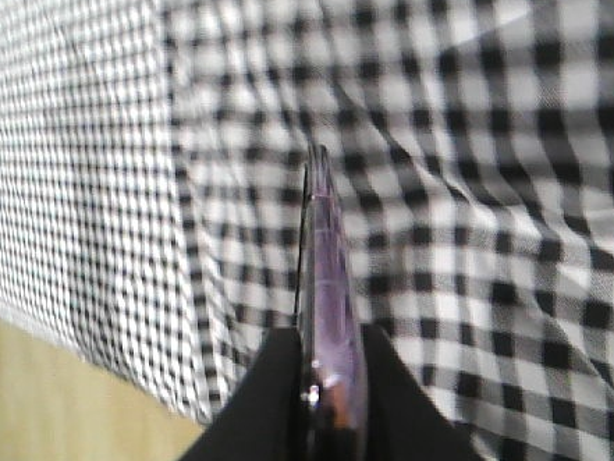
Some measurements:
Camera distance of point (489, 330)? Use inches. 10.8 inches.
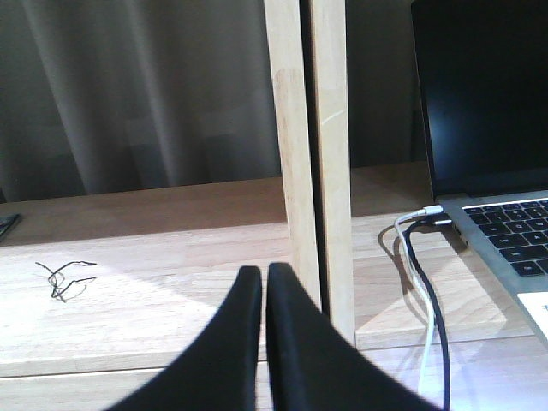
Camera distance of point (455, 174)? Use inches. 18.2 inches.
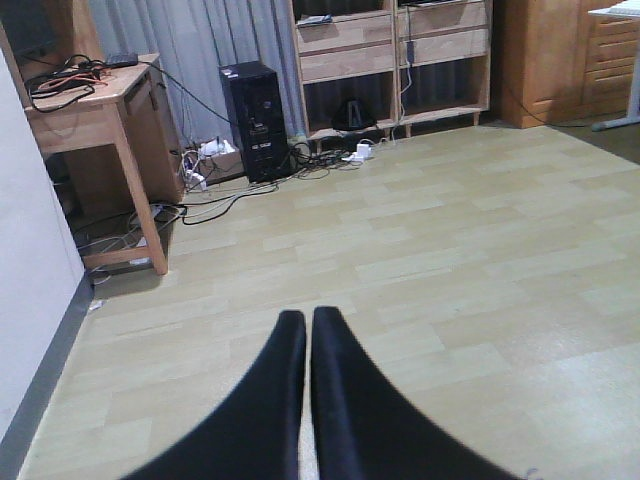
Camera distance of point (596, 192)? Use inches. 86.1 inches.
